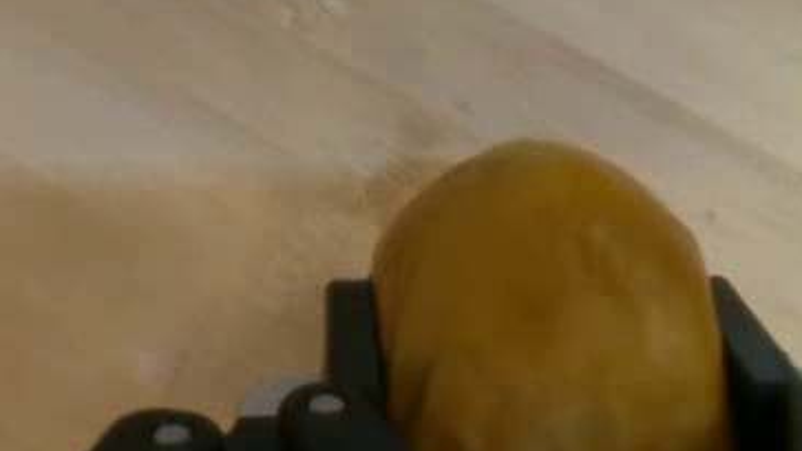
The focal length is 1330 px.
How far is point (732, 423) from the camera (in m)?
0.15
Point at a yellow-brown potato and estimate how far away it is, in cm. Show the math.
Position in the image: (553, 345)
Opposite edges: (390, 375), (719, 337)
Size in the image = √((719 - 390)² + (375 - 337)²) = 331 px
Physical size ≈ 3.8 cm
Distance = focal length × physical size / size in the image = 1330 × 3.8 / 331 = 15.3 cm
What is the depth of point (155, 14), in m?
0.25
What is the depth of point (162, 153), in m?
0.25
